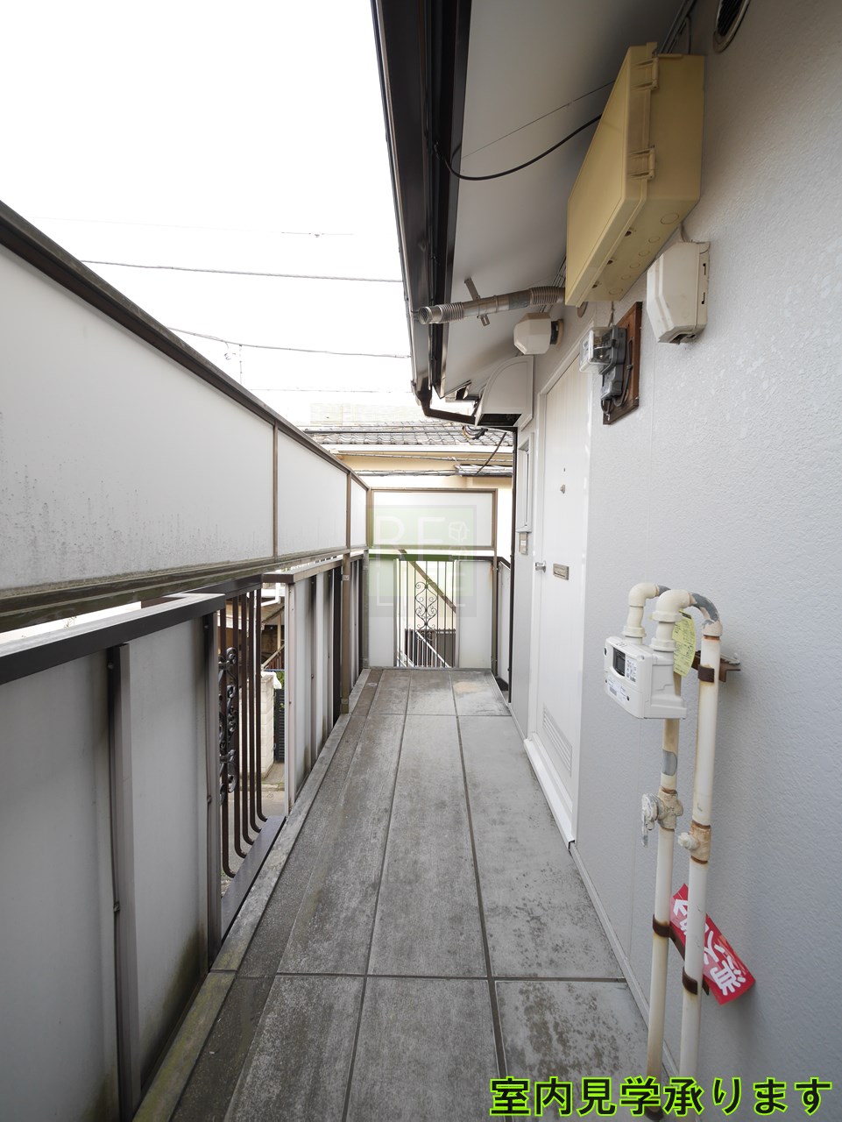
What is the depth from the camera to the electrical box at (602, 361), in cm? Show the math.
Edge pixels: (606, 326), (603, 403)
True size parallel to the image plane ≈ 22.7 cm
Size in the image = sqrt((606 - 603)^2 + (403 - 326)^2) = 77 px
Focal length ≈ 450 px
Depth = focal length * true size / size in the image = 450 * 22.7 / 77 = 132.7 cm
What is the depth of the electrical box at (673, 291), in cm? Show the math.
Edge pixels: (679, 240), (676, 343)
True size parallel to the image plane ≈ 22.1 cm
Size in the image = sqrt((679 - 676)^2 + (343 - 240)^2) = 103 px
Depth = focal length * true size / size in the image = 450 * 22.1 / 103 = 96.6 cm
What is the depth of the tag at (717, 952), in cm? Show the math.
Edge pixels: (672, 896), (743, 995)
True size parallel to the image plane ≈ 23.4 cm
Size in the image = sqrt((743 - 672)^2 + (995 - 896)^2) = 122 px
Depth = focal length * true size / size in the image = 450 * 23.4 / 122 = 86.3 cm
